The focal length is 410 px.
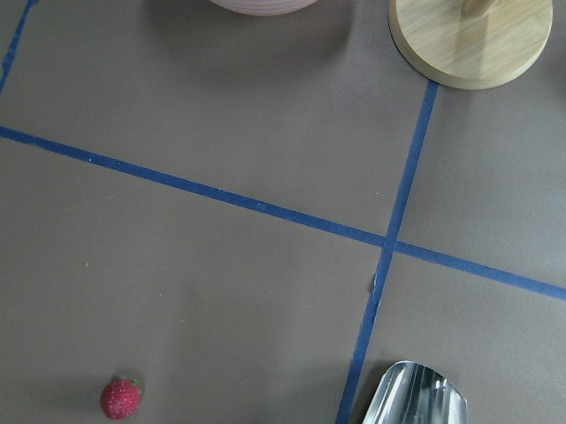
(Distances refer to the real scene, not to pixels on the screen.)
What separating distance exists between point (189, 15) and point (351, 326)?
0.331 metres

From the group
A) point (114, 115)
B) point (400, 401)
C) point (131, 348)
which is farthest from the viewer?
point (114, 115)

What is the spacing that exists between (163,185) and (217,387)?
187mm

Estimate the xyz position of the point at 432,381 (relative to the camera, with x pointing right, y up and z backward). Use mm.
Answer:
(124, -143, -343)

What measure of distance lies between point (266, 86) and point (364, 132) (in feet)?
0.335

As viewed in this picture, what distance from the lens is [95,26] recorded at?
0.399 meters

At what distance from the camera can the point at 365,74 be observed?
38.5 cm

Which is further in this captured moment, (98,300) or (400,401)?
(98,300)

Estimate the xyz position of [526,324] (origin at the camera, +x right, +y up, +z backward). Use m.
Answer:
(0.211, -0.099, -0.355)

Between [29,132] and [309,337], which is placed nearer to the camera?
[309,337]

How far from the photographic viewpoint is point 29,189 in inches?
15.04

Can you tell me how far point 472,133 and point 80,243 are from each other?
0.374 meters

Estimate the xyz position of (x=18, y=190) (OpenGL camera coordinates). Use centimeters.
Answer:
(-24.9, 1.9, -38.2)

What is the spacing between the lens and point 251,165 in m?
0.378

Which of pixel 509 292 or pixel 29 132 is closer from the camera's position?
pixel 509 292

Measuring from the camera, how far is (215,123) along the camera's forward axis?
384mm

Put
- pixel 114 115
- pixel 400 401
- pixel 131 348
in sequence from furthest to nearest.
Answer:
pixel 114 115
pixel 131 348
pixel 400 401

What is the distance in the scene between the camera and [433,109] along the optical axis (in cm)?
38.0

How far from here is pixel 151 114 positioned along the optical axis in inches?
15.23

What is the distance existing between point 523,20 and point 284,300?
1.103 ft

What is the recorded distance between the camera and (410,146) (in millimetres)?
376

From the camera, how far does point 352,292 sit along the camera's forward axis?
14.27 inches

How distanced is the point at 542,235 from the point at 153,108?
37.4 centimetres
